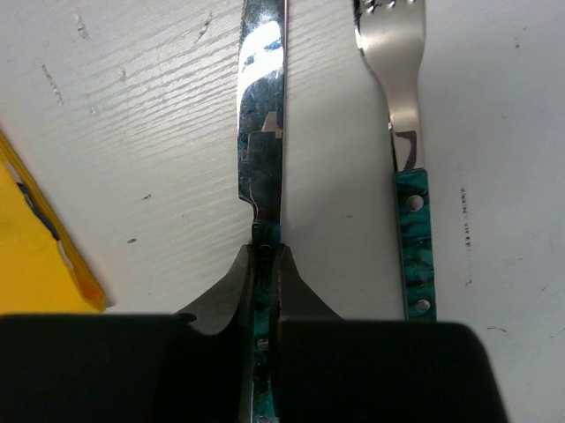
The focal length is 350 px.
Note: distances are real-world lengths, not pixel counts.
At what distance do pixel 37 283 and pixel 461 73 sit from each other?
0.655ft

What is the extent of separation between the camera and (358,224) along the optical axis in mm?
144

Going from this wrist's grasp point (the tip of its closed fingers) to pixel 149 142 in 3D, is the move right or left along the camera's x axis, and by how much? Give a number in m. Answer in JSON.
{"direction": "left", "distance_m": 0.047}

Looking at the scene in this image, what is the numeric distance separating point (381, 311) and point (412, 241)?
40 millimetres

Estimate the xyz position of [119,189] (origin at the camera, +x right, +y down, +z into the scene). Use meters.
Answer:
(-0.068, -0.012, 0.144)

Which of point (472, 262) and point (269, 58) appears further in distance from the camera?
point (472, 262)

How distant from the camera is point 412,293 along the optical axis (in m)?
0.144

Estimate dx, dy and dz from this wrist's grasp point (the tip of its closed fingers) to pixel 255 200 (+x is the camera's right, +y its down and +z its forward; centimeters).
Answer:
(-0.5, -2.3, -0.7)

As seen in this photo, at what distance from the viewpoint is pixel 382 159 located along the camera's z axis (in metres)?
0.135

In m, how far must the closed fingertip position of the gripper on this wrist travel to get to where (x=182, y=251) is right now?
0.038

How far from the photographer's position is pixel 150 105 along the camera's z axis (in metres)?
0.133

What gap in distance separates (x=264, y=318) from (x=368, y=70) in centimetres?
11.0

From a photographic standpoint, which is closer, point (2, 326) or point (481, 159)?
point (2, 326)

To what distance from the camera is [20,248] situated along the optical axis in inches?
6.00

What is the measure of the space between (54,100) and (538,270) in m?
0.212

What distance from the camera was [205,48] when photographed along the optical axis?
126mm

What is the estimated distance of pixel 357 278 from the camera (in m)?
0.153

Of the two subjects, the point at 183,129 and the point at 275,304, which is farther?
the point at 183,129

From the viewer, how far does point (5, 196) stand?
144mm

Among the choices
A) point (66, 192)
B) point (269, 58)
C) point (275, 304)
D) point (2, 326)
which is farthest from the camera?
point (66, 192)

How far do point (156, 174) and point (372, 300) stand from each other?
10.9cm

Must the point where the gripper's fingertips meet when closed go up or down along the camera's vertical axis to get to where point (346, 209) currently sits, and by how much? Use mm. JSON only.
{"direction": "up", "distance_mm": 20}

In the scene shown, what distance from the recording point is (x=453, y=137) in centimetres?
13.2

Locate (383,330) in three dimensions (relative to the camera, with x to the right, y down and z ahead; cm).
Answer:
(1.0, 1.1, 3.3)

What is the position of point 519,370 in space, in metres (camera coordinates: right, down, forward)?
(0.114, 0.074, 0.164)

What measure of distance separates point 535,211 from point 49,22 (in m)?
0.201

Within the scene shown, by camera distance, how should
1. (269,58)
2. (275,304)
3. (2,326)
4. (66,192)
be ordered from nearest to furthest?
(2,326)
(275,304)
(269,58)
(66,192)
